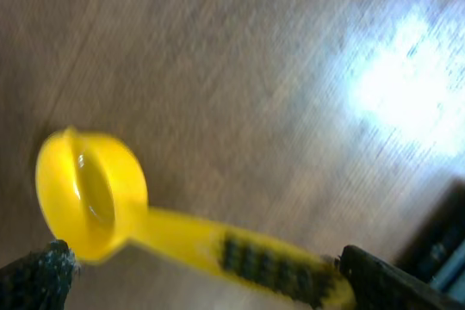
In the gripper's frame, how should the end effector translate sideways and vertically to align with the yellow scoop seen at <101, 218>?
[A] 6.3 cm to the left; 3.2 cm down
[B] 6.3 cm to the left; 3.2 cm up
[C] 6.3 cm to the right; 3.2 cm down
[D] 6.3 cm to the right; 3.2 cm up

[A] 6.3 cm to the left; 3.2 cm down

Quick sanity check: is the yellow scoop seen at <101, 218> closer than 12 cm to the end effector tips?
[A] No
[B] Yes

[B] Yes

